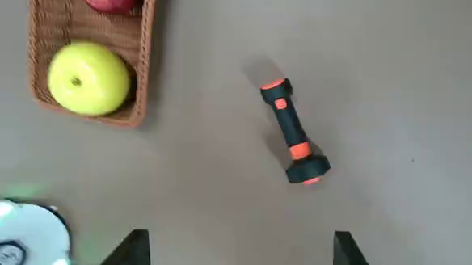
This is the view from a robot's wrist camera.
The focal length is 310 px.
End effector frame, image vertical: up or down toward the wicker basket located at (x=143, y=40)?
up
how far to the scanner from gripper tips in each direction
[metres] Leave out the unit. Positive means left and up and forward.
-0.051, 0.008, 0.338
The wicker basket — left of the gripper or not?
yes
Project the fingertip-to-wicker basket vector onto the approach axis: how long is it in metres? Leave out the unit.
0.332
